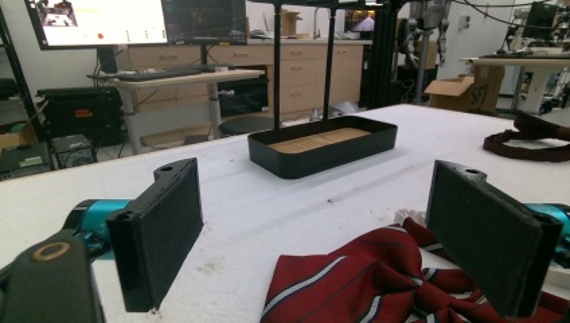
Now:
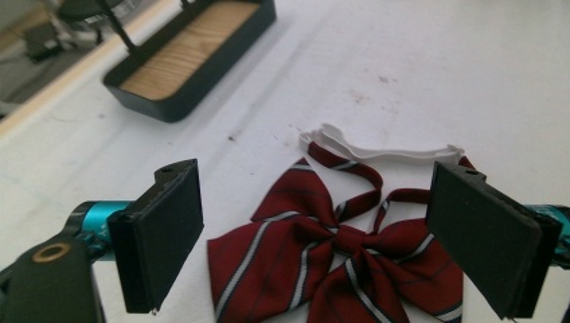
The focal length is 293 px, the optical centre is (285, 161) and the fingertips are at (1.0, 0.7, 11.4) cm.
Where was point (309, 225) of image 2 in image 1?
[391, 271]
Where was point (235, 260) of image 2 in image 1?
[303, 274]
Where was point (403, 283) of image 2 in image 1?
out of view
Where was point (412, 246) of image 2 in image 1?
out of view
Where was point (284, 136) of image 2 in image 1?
[380, 214]
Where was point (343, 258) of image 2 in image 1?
[424, 313]
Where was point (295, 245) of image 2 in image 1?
[369, 286]
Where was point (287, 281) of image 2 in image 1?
[351, 310]
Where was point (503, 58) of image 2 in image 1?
out of view
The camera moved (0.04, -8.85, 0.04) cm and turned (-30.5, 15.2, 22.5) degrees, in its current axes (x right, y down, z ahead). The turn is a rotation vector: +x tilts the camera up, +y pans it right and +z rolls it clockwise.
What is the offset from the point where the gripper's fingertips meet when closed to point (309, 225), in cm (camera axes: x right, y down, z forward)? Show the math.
Match in image 1: (391, 271)
Lens distortion: small
Without the rotation = (391, 271) rotated by (30.5, -15.2, -22.5) degrees = (309, 81)
Shift in y = 81 − 225 = -144 px
Pixels from centre = 81 − 161 = -80 px
Depth = (focal length × move down − pixels from centre × move ahead) ÷ shift = (293 × (-8.85) − (-80) × 0.04) ÷ (-144) = (-2593.05 − (-3.2)) ÷ (-144) = -2589.85 ÷ (-144) = 18.0 cm
Right of the camera = (x − centre x) × depth ÷ focal length = (309 − 285) × 18.0 ÷ 293 = 1.5 cm
Down from the camera = (y − centre y) × depth ÷ focal length = (225 − 161) × 18.0 ÷ 293 = 3.9 cm
Offset = (right, down, depth) − fingertips = (1.5, 3.9, 18.0) − (1.0, 0.7, 11.4) = (0.5, 3.2, 6.6) cm
Would closing now pinch that exact spot? no
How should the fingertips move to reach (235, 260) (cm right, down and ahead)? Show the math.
Match in image 1: (303, 274)
Lens distortion: small
Without the rotation = (303, 274) rotated by (30.5, -15.2, -22.5) degrees = (236, 116)
Shift in y = 116 − 260 = -144 px
Pixels from centre = 116 − 161 = -45 px
Depth = (focal length × move down − pixels from centre × move ahead) ÷ shift = (293 × (-8.85) − (-45) × 0.04) ÷ (-144) = (-2593.05 − (-1.8)) ÷ (-144) = -2591.25 ÷ (-144) = 18.0 cm
Right of the camera = (x − centre x) × depth ÷ focal length = (235 − 285) × 18.0 ÷ 293 = -3.1 cm
Down from the camera = (y − centre y) × depth ÷ focal length = (260 − 161) × 18.0 ÷ 293 = 6.1 cm
Offset = (right, down, depth) − fingertips = (-3.1, 6.1, 18.0) − (1.0, 0.7, 11.4) = (-4.1, 5.4, 6.6) cm
Would closing now pinch that exact spot? no
